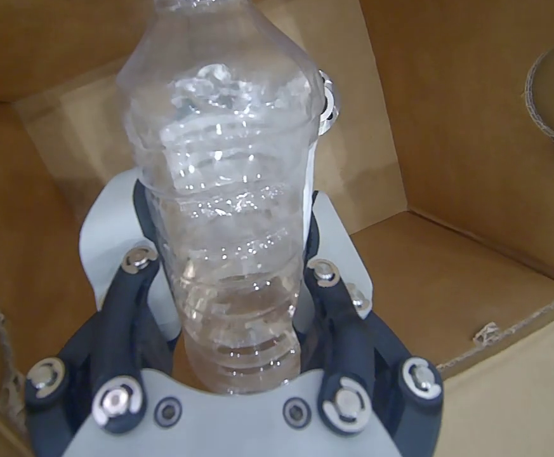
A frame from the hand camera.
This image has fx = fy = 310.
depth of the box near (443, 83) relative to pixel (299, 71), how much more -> 5 inches
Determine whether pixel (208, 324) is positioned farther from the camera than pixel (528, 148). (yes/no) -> No
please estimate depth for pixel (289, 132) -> 4 inches
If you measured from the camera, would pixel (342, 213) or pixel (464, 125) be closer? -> Pixel (464, 125)
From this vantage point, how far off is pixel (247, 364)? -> 5 inches
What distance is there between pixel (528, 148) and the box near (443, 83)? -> 3 inches
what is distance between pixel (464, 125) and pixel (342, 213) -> 5 inches
